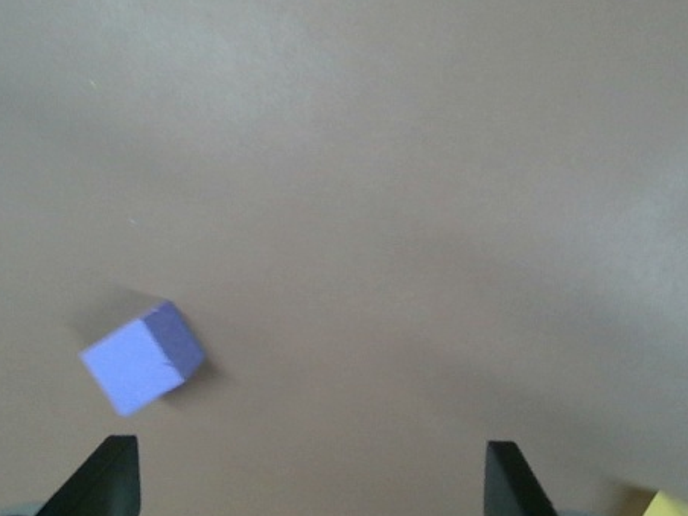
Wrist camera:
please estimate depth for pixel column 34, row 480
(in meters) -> 0.54 m
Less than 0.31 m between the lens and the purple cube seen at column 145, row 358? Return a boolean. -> false
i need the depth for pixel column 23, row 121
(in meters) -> 0.49 m
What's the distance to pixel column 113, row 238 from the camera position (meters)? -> 0.50 m
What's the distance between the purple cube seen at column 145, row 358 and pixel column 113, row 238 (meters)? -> 0.11 m
